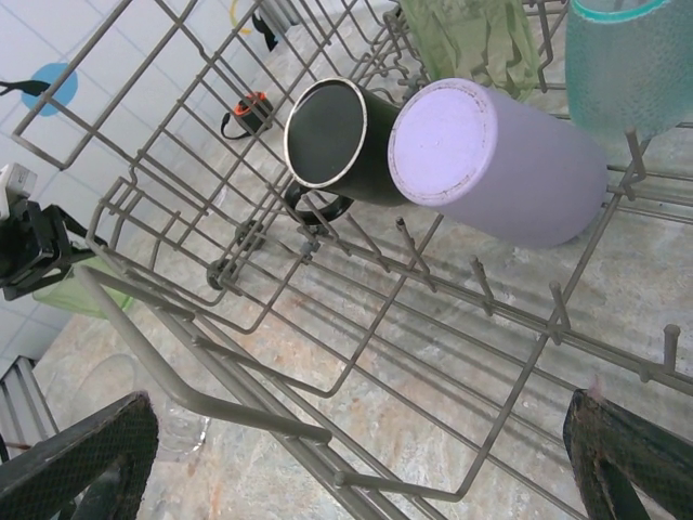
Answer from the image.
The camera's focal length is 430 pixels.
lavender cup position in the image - (498, 164)
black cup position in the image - (335, 134)
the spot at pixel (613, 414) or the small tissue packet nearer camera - No small tissue packet in view.
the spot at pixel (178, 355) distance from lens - 46.1 centimeters.
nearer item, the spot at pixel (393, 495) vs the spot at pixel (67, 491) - The spot at pixel (67, 491).
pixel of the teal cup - (633, 65)
